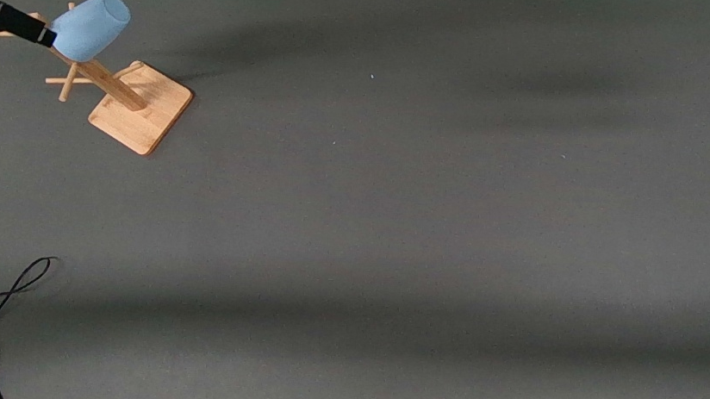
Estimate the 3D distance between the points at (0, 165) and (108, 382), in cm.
49.2
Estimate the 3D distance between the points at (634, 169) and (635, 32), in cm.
29.6
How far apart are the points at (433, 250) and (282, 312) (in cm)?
29.2
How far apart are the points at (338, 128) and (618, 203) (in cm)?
55.0
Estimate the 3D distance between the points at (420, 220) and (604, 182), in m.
0.352
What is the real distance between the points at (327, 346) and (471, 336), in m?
0.250
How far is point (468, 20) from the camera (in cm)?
119.0
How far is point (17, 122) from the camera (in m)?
1.151
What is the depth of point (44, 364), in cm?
98.2
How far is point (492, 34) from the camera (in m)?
1.174
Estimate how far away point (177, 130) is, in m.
1.127
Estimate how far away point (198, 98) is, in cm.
115.1
